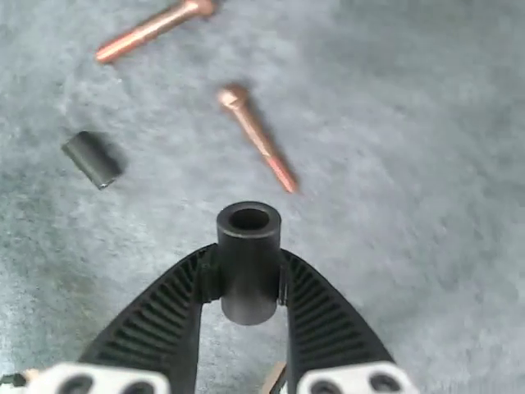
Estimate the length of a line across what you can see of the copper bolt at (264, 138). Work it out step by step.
Real span ≈ 6.7 cm
Endpoints: (225, 86), (292, 175)
Span in the image = √((292 − 225)² + (175 − 86)²) = 111 px
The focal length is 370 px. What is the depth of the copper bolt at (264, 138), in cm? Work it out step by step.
Distance = focal length × real span ÷ span in the image = 370 × 6.7 ÷ 111 = 22.3 cm
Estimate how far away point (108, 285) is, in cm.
26.5
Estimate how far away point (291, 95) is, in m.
0.220
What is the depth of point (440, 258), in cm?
24.8
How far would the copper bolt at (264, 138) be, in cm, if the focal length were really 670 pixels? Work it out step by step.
Distance = focal length × real span ÷ span in the image = 670 × 6.7 ÷ 111 = 40.4 cm
